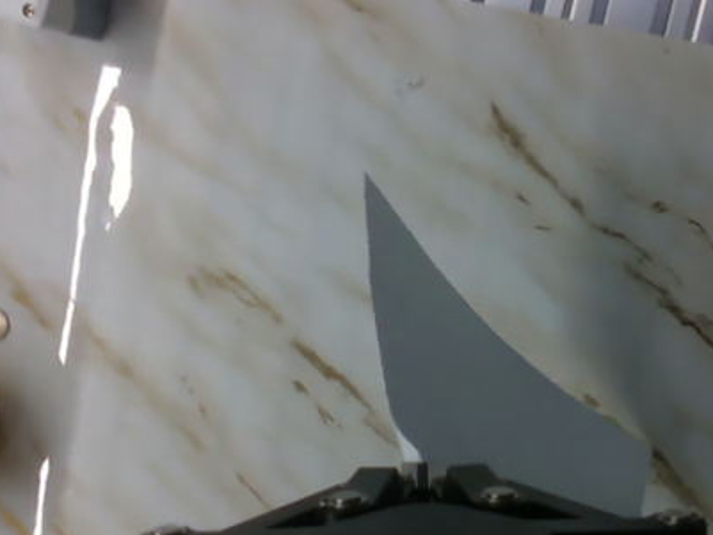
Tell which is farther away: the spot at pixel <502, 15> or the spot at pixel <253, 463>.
spot at pixel <253, 463>
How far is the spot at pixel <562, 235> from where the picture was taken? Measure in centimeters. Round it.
53
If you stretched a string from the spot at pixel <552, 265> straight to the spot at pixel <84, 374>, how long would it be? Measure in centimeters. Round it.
35
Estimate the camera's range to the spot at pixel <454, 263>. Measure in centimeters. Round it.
55
